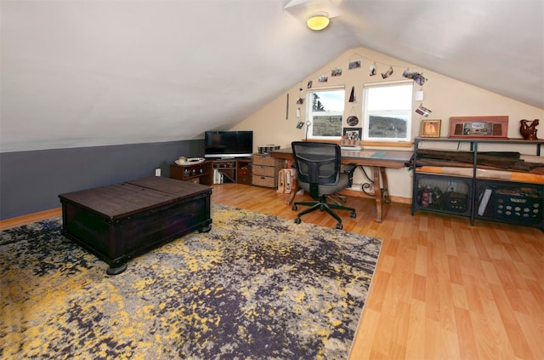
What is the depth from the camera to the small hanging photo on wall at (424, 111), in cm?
358.1
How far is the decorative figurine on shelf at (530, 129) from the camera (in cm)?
293.8
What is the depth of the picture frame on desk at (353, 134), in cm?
408.8
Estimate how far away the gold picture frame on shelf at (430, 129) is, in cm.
340.4
